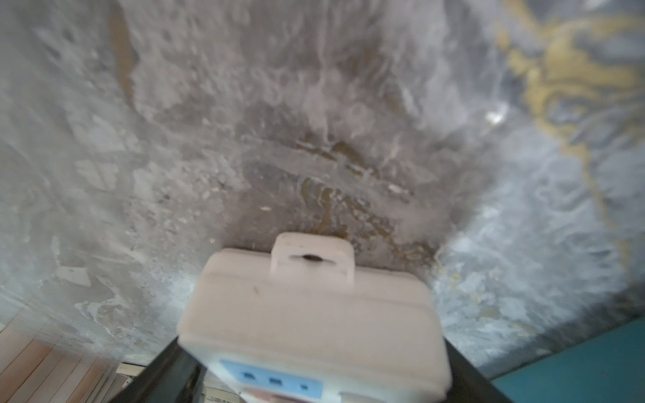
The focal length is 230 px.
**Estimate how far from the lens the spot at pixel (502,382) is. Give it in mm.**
125 mm.

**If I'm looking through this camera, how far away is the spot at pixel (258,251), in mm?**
84 mm.

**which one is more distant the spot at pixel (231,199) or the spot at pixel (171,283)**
The spot at pixel (171,283).

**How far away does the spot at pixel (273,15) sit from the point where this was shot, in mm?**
38 mm.

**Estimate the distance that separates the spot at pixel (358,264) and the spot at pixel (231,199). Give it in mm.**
47 mm.

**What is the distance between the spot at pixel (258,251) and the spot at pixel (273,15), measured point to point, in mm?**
67 mm.

